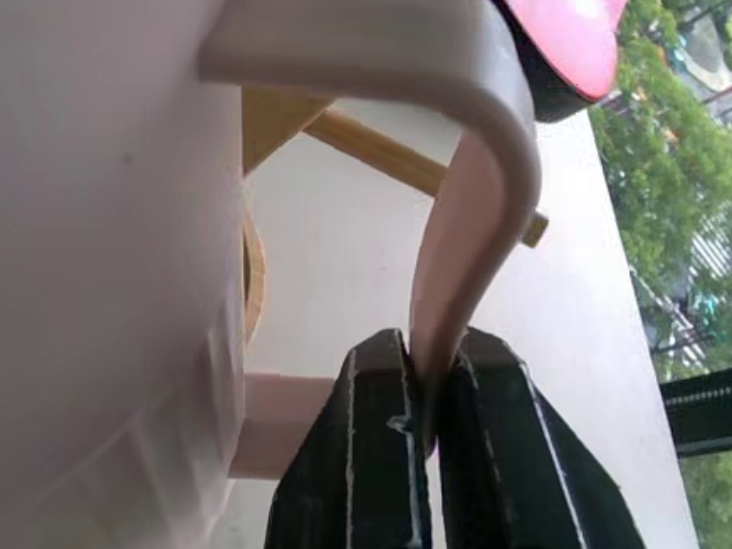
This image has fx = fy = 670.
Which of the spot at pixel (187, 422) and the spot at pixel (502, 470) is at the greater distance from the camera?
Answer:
The spot at pixel (187, 422)
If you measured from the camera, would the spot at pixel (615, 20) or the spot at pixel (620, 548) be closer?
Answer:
The spot at pixel (620, 548)
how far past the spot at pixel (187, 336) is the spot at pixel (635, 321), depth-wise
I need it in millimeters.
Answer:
About 452 millimetres
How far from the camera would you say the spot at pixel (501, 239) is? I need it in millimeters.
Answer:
About 67 millimetres
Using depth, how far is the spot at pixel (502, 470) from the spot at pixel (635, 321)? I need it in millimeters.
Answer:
About 509 millimetres
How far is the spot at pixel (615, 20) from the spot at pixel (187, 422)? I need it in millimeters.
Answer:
About 469 millimetres
